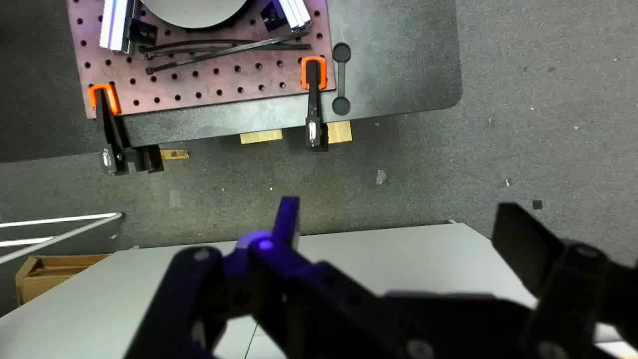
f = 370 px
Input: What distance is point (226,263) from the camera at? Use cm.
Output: 11.4cm
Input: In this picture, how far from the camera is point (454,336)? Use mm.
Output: 82mm
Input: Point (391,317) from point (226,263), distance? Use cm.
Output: 5.8cm
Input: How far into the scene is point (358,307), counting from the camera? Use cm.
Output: 8.3cm
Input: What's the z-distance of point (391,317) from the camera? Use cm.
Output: 7.7cm
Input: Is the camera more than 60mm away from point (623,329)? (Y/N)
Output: Y
